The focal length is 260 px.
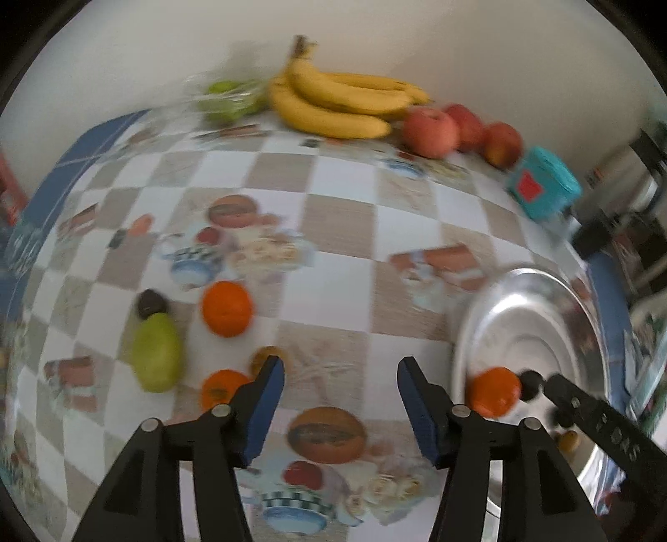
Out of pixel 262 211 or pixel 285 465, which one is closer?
pixel 285 465

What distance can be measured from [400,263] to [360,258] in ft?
0.12

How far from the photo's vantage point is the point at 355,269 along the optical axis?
20.7cm

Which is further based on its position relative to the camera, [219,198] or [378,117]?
[378,117]

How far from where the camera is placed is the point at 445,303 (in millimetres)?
205

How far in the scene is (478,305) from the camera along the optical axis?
17.0cm

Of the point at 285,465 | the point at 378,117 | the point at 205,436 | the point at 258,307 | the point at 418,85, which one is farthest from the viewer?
the point at 418,85

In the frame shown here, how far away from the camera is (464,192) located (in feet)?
0.89

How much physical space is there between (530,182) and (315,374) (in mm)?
360

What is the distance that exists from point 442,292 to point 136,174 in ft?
1.25

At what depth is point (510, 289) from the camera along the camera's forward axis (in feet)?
0.65

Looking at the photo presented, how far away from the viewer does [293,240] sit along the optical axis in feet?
0.69

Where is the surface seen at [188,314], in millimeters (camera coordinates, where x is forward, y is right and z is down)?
(175, -116, 16)

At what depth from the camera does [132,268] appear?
0.18 meters

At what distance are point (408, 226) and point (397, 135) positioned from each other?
0.585 feet

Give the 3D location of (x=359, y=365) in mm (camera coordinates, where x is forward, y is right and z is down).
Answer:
(176, 16, 51)

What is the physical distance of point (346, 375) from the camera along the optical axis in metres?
0.17

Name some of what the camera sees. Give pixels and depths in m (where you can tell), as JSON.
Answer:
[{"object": "steel bowl", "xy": [522, 292], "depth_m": 0.206}, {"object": "green pear", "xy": [156, 355], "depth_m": 0.127}, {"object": "small brown fruit", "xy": [264, 355]}, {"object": "dark fruit", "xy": [150, 302], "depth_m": 0.155}]
